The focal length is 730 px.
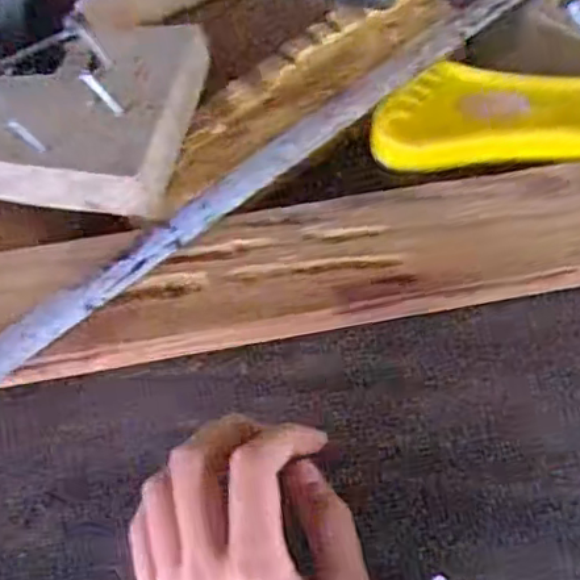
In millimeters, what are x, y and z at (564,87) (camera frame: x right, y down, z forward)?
(138, -101, 381)

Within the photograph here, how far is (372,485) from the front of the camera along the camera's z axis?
0.405 m

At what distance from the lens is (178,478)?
0.881 ft

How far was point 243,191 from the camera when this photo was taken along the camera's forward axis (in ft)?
1.148

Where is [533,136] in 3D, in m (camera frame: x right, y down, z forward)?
(0.121, -0.077, 0.376)

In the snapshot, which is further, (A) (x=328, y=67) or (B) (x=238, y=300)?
(A) (x=328, y=67)

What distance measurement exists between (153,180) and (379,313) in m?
0.124

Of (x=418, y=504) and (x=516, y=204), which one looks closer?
(x=516, y=204)

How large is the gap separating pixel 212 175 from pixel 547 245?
0.167 metres

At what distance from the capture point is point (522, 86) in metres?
0.384

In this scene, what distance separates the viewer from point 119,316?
0.328m

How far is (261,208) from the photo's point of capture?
35.0 centimetres

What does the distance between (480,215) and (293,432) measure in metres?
0.153

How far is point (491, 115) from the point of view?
0.379 metres

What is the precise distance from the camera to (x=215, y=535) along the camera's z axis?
0.258 m

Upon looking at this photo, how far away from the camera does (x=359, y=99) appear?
374 millimetres

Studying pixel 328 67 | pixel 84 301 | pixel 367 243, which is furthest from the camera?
pixel 328 67

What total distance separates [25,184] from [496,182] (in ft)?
0.748

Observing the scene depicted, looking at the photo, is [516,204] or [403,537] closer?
[516,204]

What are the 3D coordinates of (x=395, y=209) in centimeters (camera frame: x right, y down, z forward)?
(5.1, -3.8, 35.8)

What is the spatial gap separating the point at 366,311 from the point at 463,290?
0.051 metres

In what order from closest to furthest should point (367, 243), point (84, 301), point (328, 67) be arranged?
point (84, 301) < point (367, 243) < point (328, 67)

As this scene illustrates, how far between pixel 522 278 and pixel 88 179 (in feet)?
0.702
